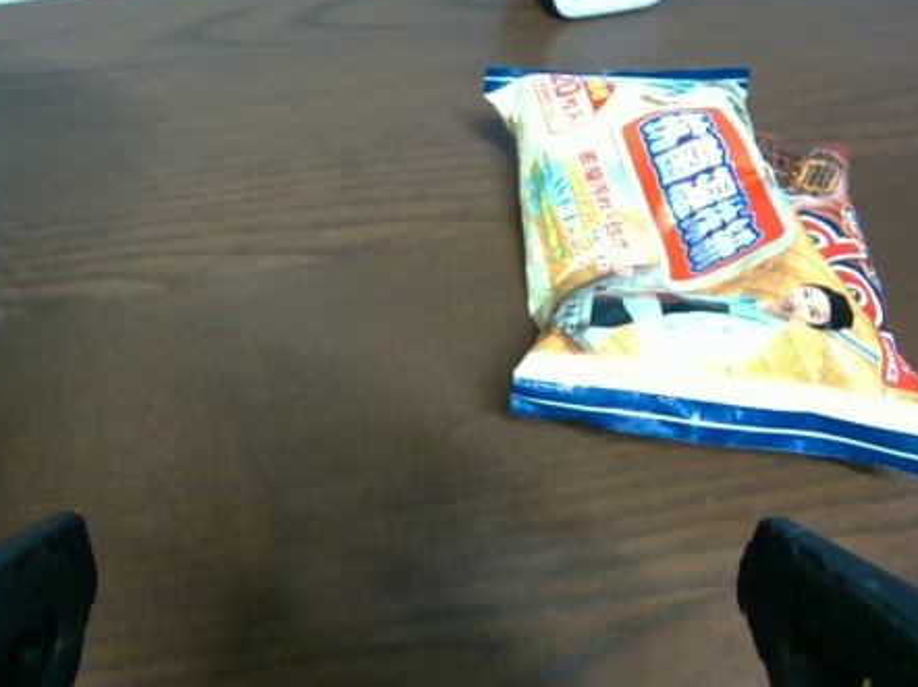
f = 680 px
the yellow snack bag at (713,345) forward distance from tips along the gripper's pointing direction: 4 in
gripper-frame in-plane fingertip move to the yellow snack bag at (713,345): 4 in to the right, 1 in down
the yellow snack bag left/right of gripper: right
